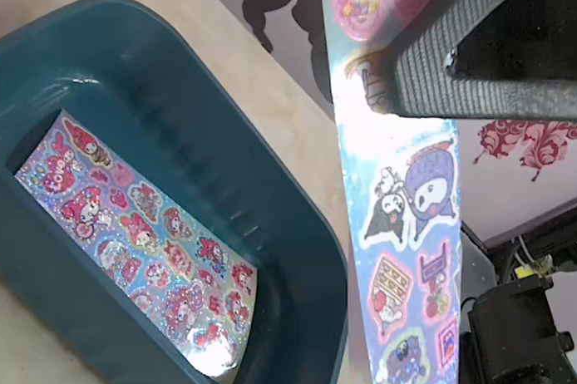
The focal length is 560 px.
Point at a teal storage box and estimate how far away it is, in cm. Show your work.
Pixel: (104, 64)
Endpoints: (60, 337), (258, 133)
Apparent size = √((258 − 60)² + (337 − 133)²) = 284 px
Real size ≈ 16.7 cm
Distance = focal length × real size ÷ apparent size = 560 × 16.7 ÷ 284 = 32.9 cm
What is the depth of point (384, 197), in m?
0.132
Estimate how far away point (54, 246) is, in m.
0.229
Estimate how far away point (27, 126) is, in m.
0.309
